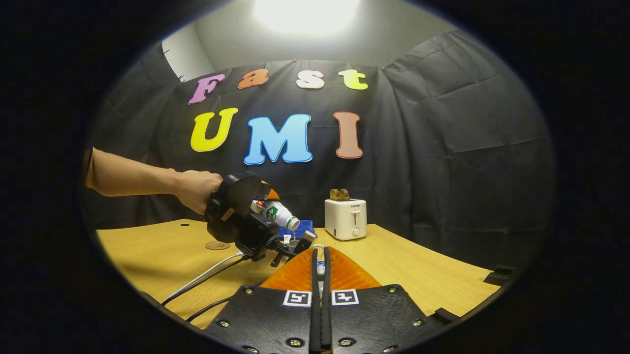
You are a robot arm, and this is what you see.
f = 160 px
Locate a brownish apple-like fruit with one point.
The camera can't see the brownish apple-like fruit from here.
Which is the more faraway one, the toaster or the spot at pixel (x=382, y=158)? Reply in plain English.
The spot at pixel (x=382, y=158) is further away.
